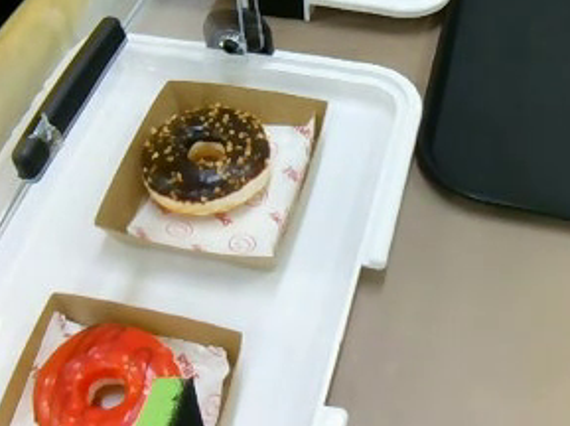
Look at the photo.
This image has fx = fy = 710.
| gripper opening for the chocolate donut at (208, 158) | 3.6 inches |
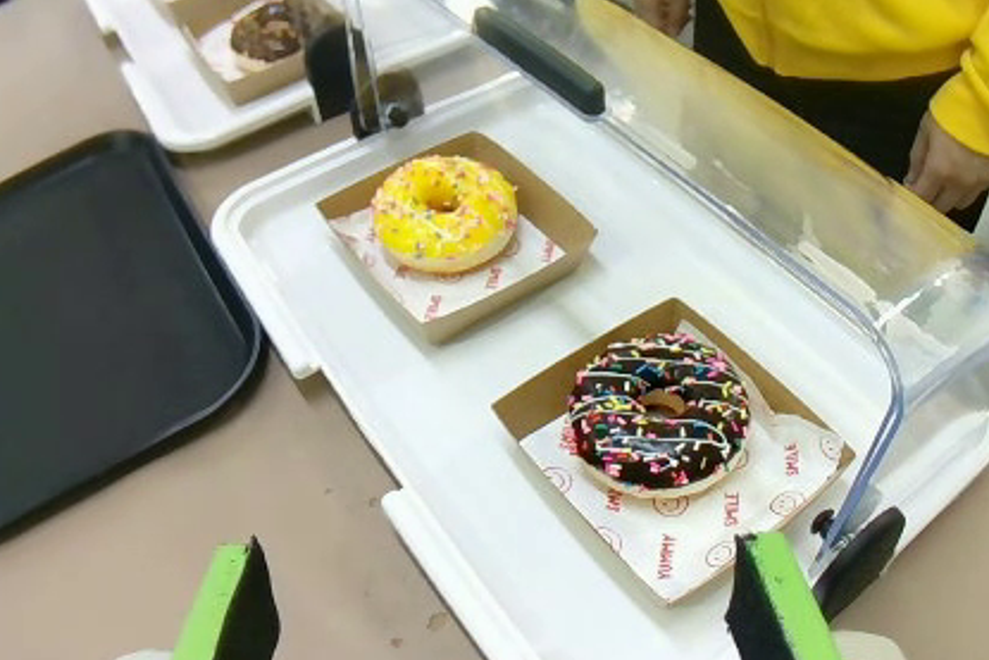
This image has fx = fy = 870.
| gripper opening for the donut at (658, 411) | 3.7 inches |
